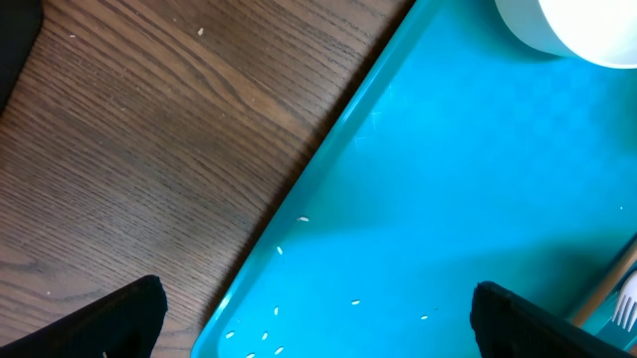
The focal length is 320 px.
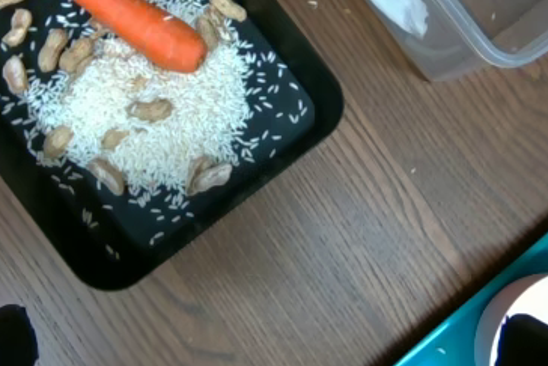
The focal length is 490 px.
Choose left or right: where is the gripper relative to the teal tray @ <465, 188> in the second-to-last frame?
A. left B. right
A. left
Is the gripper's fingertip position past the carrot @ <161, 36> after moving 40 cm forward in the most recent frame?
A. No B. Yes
B. Yes
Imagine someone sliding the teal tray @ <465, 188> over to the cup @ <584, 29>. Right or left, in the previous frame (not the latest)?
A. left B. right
B. right
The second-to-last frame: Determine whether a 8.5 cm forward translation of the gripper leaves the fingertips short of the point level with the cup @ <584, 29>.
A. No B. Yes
B. Yes
